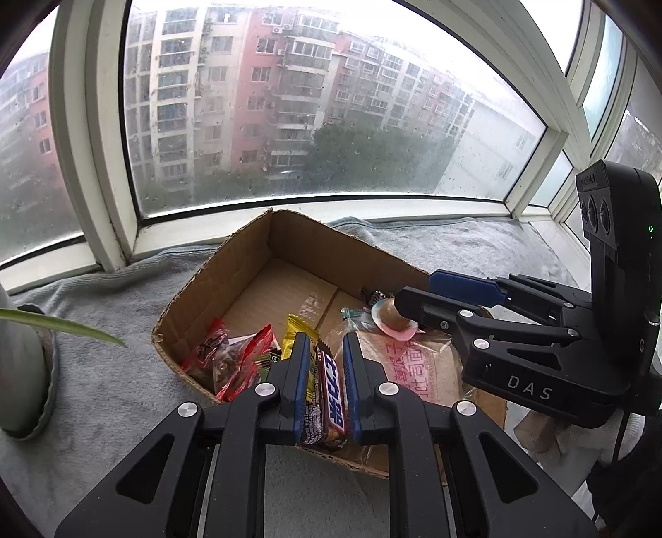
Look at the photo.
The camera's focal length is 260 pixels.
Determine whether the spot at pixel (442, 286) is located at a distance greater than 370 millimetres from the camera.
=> no
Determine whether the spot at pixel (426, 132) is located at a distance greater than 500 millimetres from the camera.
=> no
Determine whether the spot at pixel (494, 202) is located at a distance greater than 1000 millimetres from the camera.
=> no
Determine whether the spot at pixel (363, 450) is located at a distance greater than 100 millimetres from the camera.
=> yes
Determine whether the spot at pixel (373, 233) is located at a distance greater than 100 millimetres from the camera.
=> yes
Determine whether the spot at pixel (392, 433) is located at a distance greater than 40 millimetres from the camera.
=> yes
